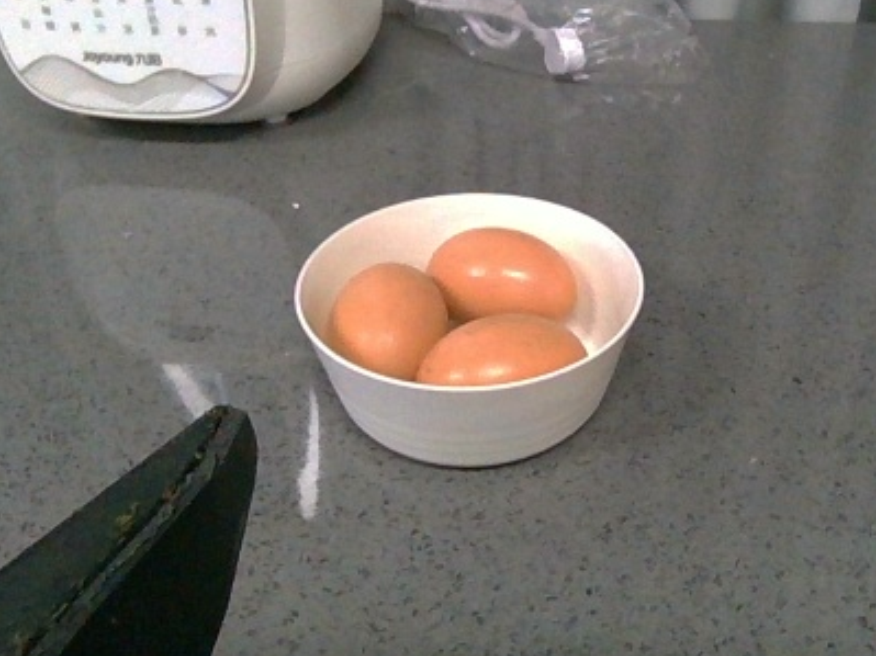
fingertip approach distance the bowl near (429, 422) ... 13 centimeters
tool tip to the top egg near (488, 268) along axis ... 20 centimeters
the bowl lateral offset from the fingertips ... 4 centimeters to the left
the top egg near (488, 268) side relative to gripper (left/right) ... left
